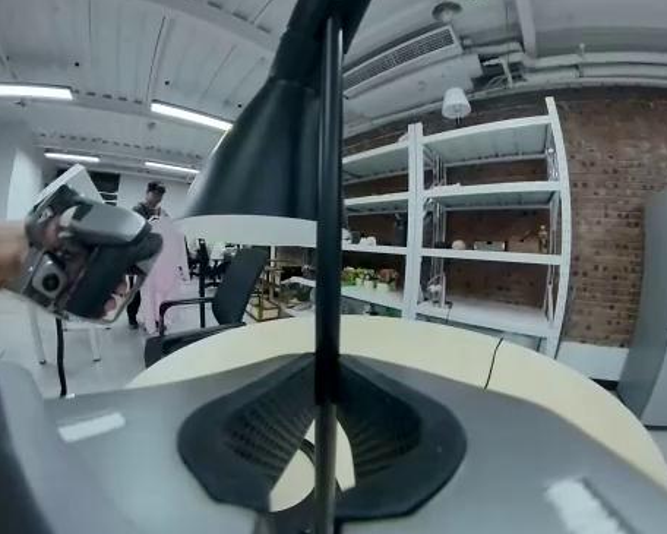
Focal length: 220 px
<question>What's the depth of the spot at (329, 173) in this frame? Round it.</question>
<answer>0.1 m.</answer>
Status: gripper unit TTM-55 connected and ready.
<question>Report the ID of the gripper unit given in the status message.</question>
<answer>The gripper unit's ID is TTM-55.</answer>
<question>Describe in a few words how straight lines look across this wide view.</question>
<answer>Curved by fisheye distortion</answer>
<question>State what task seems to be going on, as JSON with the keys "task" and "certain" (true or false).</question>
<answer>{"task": "unclear; a hand holds up a grey and black device near a round table", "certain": false}</answer>
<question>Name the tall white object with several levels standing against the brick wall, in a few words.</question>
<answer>A metal shelving unit</answer>
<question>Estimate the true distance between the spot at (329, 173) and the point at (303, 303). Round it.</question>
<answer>2.8 m.</answer>
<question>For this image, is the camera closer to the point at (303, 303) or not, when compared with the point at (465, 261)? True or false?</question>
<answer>False.</answer>
